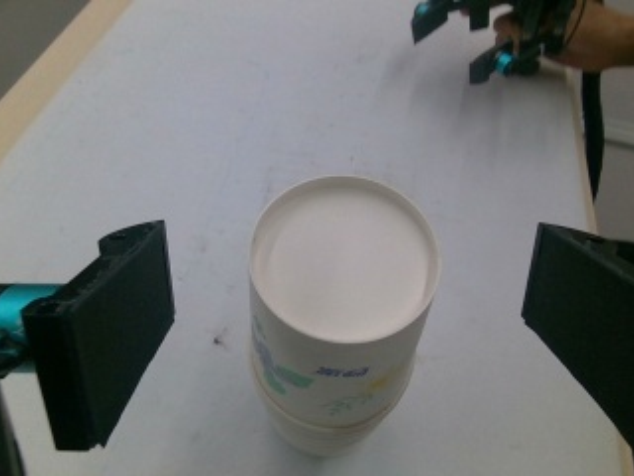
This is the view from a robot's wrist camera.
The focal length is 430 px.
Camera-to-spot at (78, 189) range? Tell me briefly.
Roughly 35.9 centimetres from the viewpoint.
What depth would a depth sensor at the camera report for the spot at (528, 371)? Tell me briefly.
28.6 centimetres or so.
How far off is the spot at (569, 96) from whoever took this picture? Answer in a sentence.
It's about 43.6 centimetres away.
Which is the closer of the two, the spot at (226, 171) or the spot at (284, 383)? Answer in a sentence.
The spot at (284, 383) is the nearer one.
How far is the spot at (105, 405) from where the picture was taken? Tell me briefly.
Around 7.2 centimetres.
